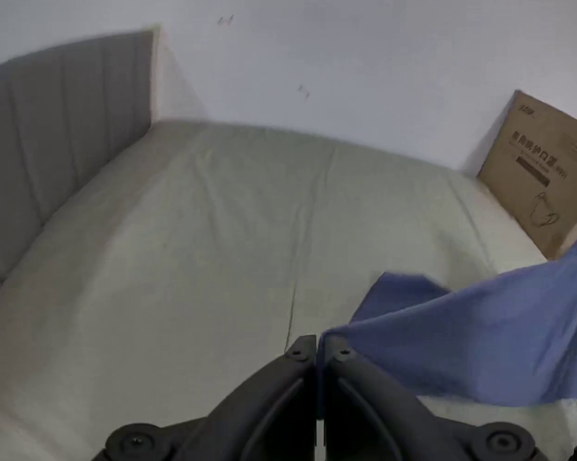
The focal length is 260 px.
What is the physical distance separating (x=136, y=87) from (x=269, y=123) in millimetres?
516

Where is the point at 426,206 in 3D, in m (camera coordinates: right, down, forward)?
(0.406, -0.071, 0.700)

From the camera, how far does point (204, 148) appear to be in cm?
76.3

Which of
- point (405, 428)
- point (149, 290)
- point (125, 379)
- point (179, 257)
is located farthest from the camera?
point (179, 257)

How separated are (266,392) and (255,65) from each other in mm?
1005

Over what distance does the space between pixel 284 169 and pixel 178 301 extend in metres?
0.474

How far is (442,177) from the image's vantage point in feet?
3.001

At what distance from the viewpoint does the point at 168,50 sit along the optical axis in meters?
0.778

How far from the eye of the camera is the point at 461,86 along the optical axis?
81.5cm

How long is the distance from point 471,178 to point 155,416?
4.480 ft

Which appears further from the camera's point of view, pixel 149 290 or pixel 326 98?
pixel 326 98

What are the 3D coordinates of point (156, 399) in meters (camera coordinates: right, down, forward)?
(-0.169, 0.205, 0.256)

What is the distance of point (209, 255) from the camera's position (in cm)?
44.6

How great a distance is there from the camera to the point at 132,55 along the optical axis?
0.618m

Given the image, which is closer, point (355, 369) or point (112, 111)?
point (355, 369)

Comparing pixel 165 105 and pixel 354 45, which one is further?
pixel 165 105

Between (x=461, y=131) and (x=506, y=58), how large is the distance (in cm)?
41.7

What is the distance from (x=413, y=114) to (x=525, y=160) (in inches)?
20.80

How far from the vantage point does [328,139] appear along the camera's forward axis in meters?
0.972

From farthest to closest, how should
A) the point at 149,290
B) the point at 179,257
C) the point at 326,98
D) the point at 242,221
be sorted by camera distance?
the point at 326,98
the point at 242,221
the point at 179,257
the point at 149,290

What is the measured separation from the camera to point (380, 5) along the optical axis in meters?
0.658

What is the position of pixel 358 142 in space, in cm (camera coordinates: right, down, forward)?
(27.9, -36.4, 100.9)

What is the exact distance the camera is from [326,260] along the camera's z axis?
1.566ft
